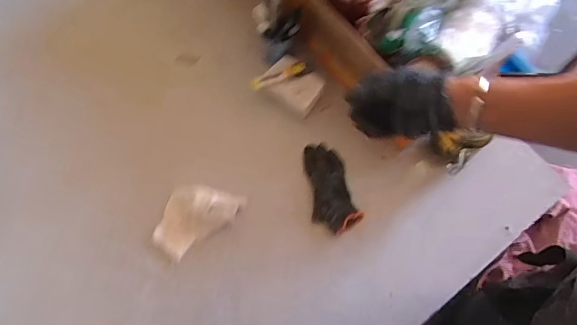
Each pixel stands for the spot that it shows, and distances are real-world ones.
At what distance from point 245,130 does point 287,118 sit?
0.087 m

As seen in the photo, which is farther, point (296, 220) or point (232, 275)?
point (296, 220)

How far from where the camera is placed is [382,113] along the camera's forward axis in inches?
20.60

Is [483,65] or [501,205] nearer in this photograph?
[483,65]

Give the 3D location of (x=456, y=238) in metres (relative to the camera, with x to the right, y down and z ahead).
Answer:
(0.312, 0.141, 0.771)

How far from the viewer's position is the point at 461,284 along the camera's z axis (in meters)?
0.735

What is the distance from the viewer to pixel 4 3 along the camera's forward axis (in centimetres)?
95.1

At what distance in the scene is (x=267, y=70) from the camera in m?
0.815

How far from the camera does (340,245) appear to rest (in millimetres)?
786

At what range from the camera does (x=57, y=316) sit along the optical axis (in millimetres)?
701

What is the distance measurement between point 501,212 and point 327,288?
0.354 m

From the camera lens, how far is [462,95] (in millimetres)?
459

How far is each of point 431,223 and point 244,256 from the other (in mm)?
360

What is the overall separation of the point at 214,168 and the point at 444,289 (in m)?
0.487

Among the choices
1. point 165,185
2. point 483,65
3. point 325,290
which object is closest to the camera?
point 483,65

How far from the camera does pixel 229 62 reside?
2.851ft

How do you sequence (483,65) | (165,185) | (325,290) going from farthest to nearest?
(165,185) > (325,290) > (483,65)

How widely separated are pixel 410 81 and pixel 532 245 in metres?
0.490

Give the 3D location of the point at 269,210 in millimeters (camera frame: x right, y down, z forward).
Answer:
(-37, 97, 835)

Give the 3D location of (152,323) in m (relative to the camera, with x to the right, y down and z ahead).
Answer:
(-0.234, 0.276, 0.710)

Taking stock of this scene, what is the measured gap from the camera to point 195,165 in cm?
82.9

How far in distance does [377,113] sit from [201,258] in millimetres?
440

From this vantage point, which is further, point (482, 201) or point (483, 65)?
point (482, 201)
